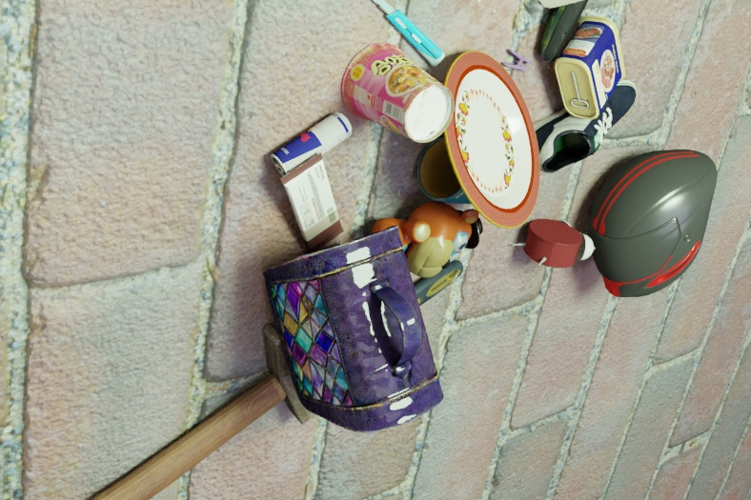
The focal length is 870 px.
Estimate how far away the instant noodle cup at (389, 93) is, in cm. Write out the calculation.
Edge pixels: (345, 67), (452, 115)
True size parallel to the image plane ≈ 13.4 cm
Size in pixels = √((452 − 345)² + (115 − 67)²) = 117 px
Depth = focal length × true size ÷ size in pixels = 870 × 13.4 ÷ 117 = 99.6 cm
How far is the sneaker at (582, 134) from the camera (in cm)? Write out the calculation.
Edge pixels: (538, 144), (636, 96)
True size parallel to the image plane ≈ 15.9 cm
Size in pixels = √((636 − 538)² + (144 − 96)²) = 109 px
Depth = focal length × true size ÷ size in pixels = 870 × 15.9 ÷ 109 = 126.9 cm
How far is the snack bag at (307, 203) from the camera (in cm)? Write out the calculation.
Edge pixels: (299, 164), (329, 243)
True size parallel to the image plane ≈ 9.9 cm
Size in pixels = √((329 − 299)² + (243 − 164)²) = 85 px
Depth = focal length × true size ÷ size in pixels = 870 × 9.9 ÷ 85 = 101.3 cm
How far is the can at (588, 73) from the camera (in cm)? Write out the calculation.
Edge pixels: (615, 26), (564, 108)
True size parallel to the image plane ≈ 13.5 cm
Size in pixels = √((615 − 564)² + (108 − 26)²) = 97 px
Depth = focal length × true size ÷ size in pixels = 870 × 13.5 ÷ 97 = 121.1 cm
